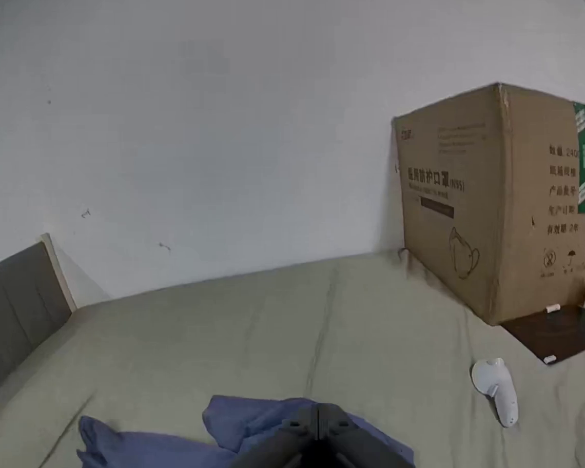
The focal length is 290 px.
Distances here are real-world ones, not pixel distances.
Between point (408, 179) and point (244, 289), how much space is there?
670 millimetres

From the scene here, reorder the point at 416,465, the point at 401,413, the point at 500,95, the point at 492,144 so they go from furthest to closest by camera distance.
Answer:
the point at 492,144
the point at 500,95
the point at 401,413
the point at 416,465

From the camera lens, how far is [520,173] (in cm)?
43.6

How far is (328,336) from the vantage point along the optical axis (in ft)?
1.94

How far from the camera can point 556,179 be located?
0.43 m

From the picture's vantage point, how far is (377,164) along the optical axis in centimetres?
102.8

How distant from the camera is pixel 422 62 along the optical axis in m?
0.93

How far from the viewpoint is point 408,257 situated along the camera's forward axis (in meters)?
0.97

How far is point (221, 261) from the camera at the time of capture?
1.11 m

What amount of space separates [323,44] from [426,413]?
1114mm

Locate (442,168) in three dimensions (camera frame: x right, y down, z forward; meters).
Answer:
(0.385, -0.186, 0.692)

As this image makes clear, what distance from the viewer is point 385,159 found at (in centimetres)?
102.3

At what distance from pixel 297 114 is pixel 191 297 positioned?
72.8 centimetres

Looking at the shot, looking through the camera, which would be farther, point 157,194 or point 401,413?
point 157,194

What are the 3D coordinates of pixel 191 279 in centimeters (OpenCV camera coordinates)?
(-40.8, 17.4, 112.3)

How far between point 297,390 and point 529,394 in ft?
1.30

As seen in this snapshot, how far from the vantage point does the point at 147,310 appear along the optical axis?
913 millimetres

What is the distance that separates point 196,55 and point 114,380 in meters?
1.06

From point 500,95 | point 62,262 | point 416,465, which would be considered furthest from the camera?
point 62,262

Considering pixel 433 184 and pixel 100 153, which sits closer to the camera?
pixel 433 184

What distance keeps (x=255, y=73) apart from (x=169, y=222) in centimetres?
62.8

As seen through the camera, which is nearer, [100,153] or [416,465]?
[416,465]

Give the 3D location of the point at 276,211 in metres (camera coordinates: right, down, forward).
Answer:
(-0.057, -0.084, 1.067)
